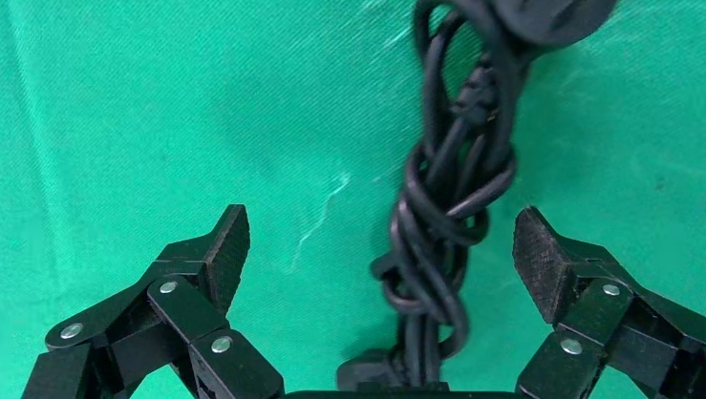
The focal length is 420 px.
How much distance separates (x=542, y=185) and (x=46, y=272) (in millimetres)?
267

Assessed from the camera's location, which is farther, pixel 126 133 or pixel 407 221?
pixel 126 133

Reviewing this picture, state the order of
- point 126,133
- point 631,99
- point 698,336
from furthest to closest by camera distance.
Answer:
point 126,133 > point 631,99 > point 698,336

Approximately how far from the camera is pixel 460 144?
14.4cm

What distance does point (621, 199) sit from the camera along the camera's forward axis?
0.549ft

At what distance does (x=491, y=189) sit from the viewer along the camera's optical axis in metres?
0.143

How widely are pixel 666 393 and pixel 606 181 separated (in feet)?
0.296

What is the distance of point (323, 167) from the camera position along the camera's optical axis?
0.606 feet

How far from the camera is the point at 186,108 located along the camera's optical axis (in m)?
0.186

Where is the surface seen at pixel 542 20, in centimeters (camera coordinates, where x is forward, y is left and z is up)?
(11.3, -5.2, 4.9)

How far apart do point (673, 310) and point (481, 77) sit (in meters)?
0.084

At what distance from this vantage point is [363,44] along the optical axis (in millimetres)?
163

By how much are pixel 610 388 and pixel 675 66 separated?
151mm

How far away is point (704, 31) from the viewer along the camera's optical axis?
14.2 centimetres

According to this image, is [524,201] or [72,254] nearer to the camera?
[524,201]

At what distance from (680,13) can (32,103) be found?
0.899 feet

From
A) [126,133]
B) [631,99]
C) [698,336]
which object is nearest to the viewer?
[698,336]

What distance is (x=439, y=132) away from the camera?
5.82 inches

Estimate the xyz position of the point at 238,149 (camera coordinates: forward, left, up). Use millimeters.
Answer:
(189, 52, 23)

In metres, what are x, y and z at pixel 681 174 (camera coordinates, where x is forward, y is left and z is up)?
(0.160, -0.128, 0.010)

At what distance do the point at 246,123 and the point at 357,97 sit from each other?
5.1 centimetres

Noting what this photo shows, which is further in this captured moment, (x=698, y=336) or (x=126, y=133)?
(x=126, y=133)

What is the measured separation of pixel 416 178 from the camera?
0.492 feet
